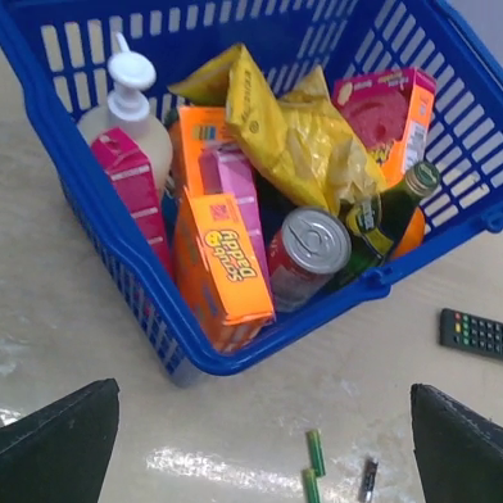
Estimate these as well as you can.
1. Test: the lid seen at <315, 238> width greater than 100mm?
no
2. Which lies at a shorter distance from the camera: the lid seen at <315, 238> or the remote control seen at <466, 332>? Tell me briefly.
Looks like the lid.
